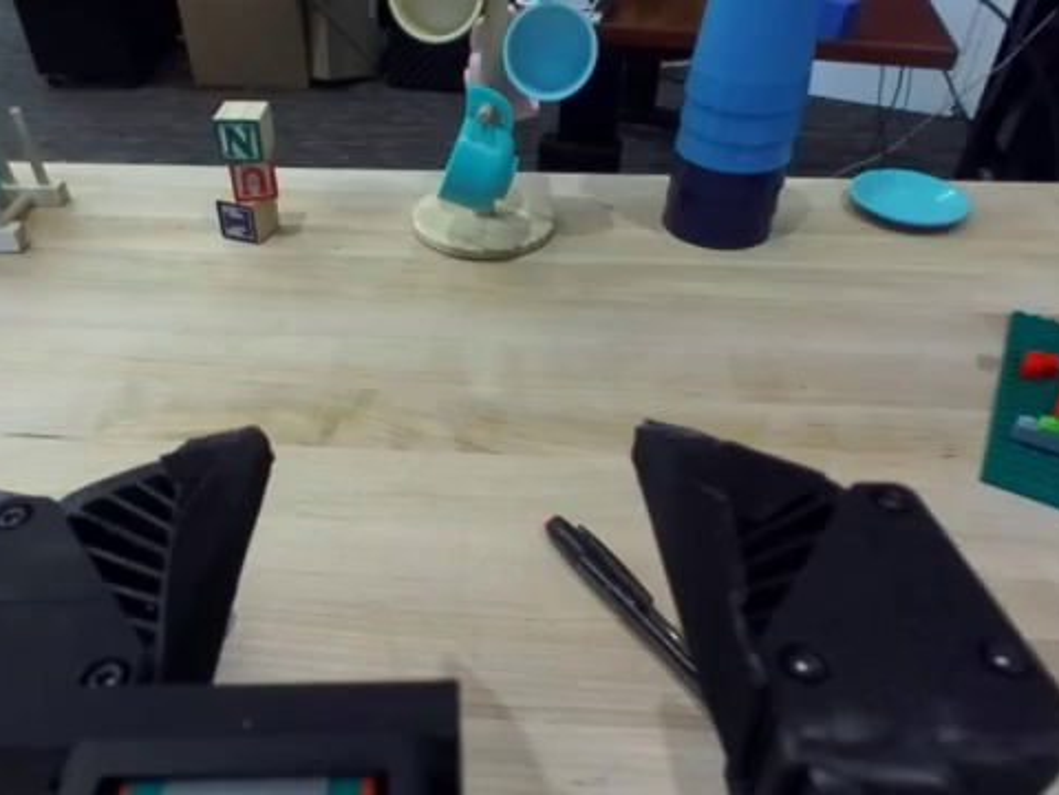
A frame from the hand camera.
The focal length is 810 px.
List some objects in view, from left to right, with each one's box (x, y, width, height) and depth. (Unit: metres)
cardboard box: [179, 0, 130, 88], 3.125 m
wooden alphabet block: [214, 102, 62, 61], 0.507 m
wooden alphabet block: [216, 199, 64, 44], 0.548 m
colorful toy brick: [229, 161, 49, 42], 0.532 m
blue cup: [439, 84, 79, 128], 0.488 m
blue cup: [503, 0, 95, 102], 0.481 m
black pen: [545, 517, 157, 183], 0.346 m
teal plate: [849, 170, 122, 60], 0.577 m

